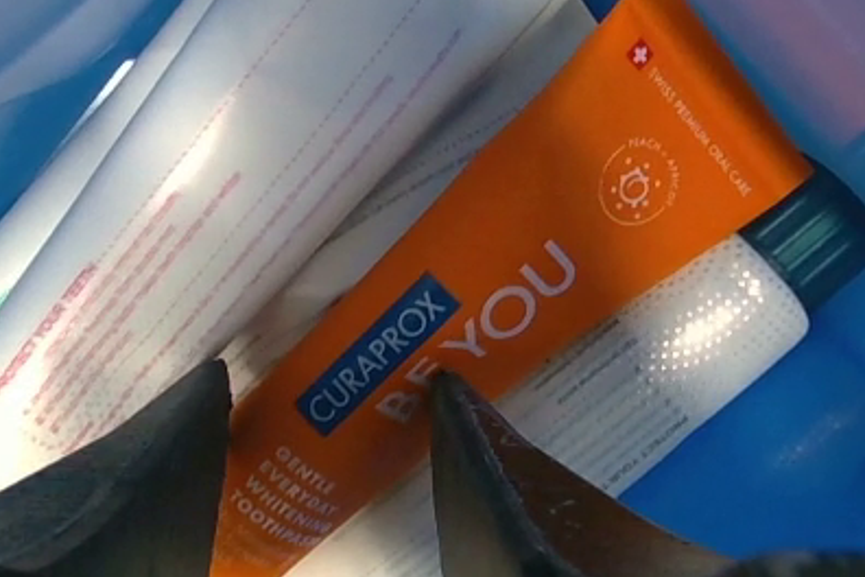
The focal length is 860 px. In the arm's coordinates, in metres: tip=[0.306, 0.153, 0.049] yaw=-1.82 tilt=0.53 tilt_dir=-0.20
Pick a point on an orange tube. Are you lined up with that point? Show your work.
Orange tube: at (542, 324)
Spot straight below the gripper: (330, 386)
Gap right in the image ~ 0.036 m
Gap up in the image ~ 0.012 m
Image right, in the arm's axes = (cos(yaw), sin(yaw)) = (cos(-1.82), sin(-1.82)) = (-0.247, -0.969)
Image up, in the arm's axes = (-sin(yaw), cos(yaw)) = (0.969, -0.247)
Move = gap right * image right + gap up * image up = 0.036 * (-0.247, -0.969) + 0.012 * (0.969, -0.247) = (0.003, -0.038) m
Goal = tip + move = (0.306, 0.153) + (0.003, -0.038) = (0.309, 0.115) m
Distance to move = sqrt(0.003**2 + (-0.038)**2) = 0.038 m
Lined up (within 0.02 m)? 0.038 >= 0.02, so no
